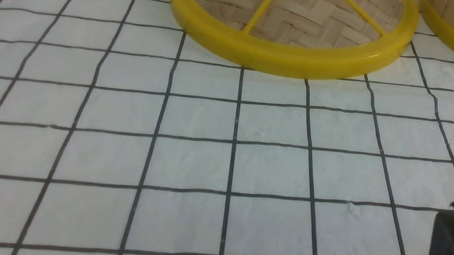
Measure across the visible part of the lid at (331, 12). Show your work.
Actual span ≈ 20.4 cm
Edges: (175, 12), (417, 12)
Apparent span = 417 - 175 = 242 px
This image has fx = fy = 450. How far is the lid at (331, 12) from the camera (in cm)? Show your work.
Depth = focal length * actual span / apparent span = 450 * 20.4 / 242 = 37.9 cm
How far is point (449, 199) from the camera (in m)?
0.267
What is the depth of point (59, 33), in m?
0.321
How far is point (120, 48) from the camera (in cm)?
31.8
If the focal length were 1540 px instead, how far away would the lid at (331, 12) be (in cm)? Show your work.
Depth = focal length * actual span / apparent span = 1540 * 20.4 / 242 = 129.8 cm
